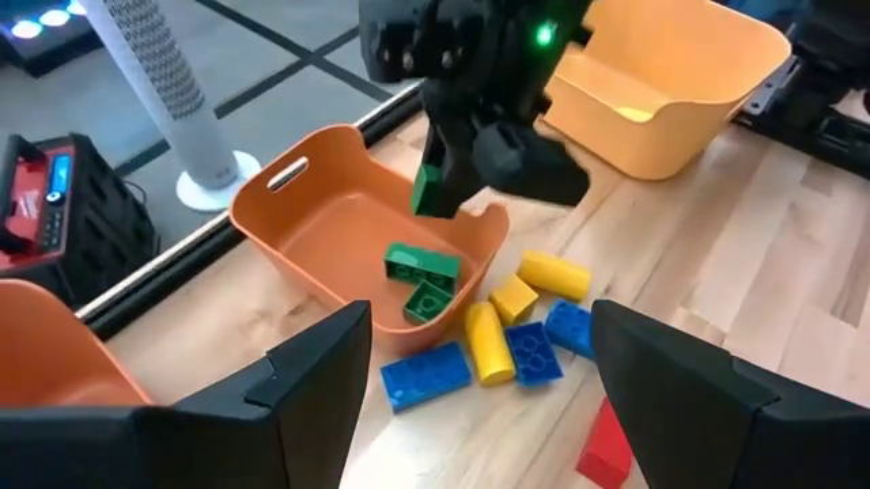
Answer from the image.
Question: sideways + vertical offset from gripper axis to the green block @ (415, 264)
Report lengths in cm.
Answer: It's 3.1 cm to the left and 8.6 cm down in the gripper's frame.

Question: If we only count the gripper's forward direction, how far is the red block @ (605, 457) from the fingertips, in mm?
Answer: Around 137 mm forward.

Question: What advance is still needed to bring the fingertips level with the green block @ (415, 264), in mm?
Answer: About 253 mm, forward only.

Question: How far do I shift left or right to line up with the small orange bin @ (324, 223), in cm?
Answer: That's 12.6 cm to the left.

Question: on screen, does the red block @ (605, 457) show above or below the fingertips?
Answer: The red block @ (605, 457) appears below the fingertips in the 2D image.

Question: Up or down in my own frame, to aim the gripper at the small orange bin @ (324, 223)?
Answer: The gripper should go down.

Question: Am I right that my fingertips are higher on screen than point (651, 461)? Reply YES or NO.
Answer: YES.

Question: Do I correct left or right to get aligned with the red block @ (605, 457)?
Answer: Right!

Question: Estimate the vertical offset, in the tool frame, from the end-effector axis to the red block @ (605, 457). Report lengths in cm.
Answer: The up/down move of the end effector in its own frame that lines it up with the red block @ (605, 457) is 18.1 cm down.

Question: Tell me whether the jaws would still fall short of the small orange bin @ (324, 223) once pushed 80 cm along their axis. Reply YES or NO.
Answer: NO.

